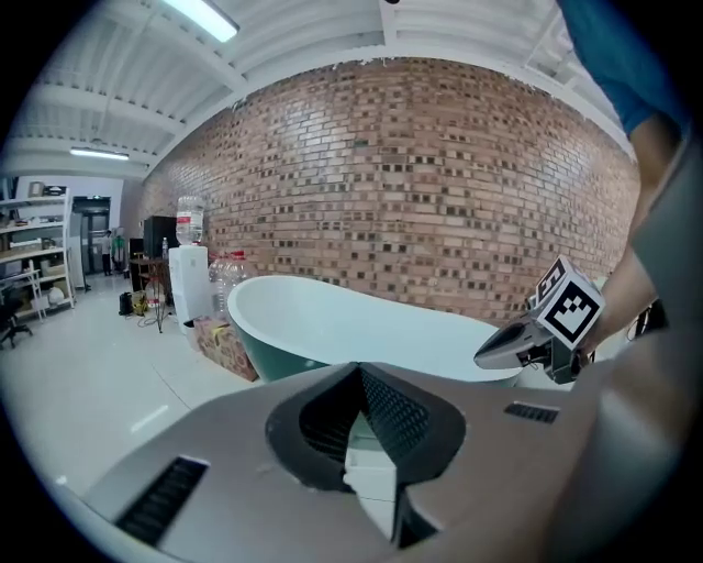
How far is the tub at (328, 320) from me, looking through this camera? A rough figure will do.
Around 39 in

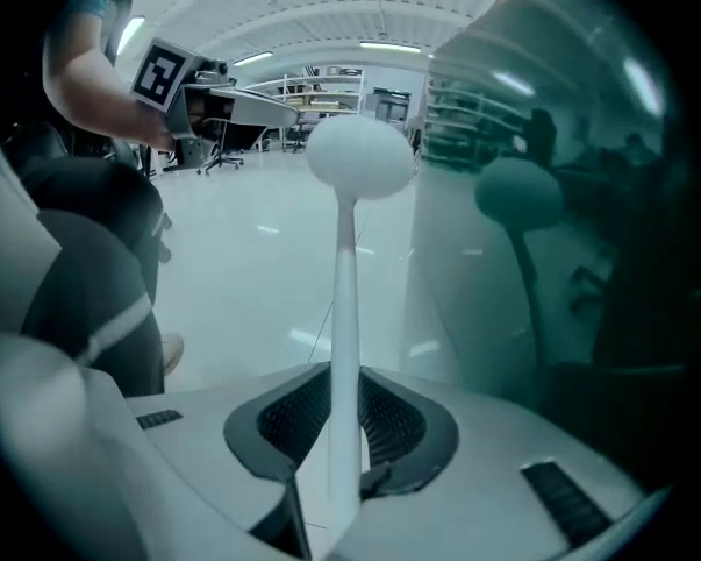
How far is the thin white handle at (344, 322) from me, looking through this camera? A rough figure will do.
Around 5 in

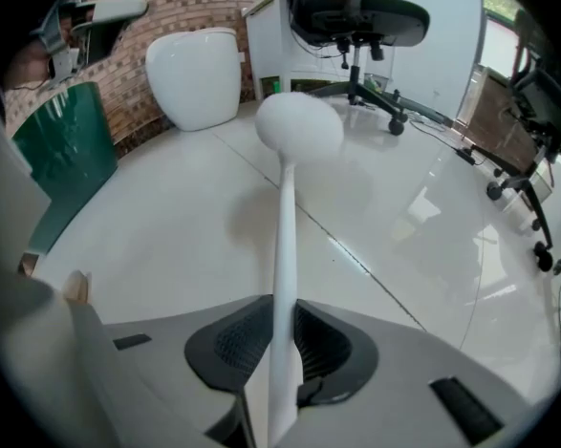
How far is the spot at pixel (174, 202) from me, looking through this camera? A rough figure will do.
Around 11 in

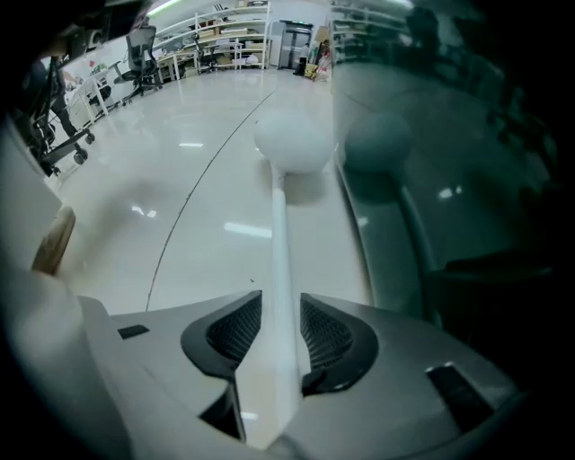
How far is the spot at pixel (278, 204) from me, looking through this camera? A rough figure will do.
Around 6 in

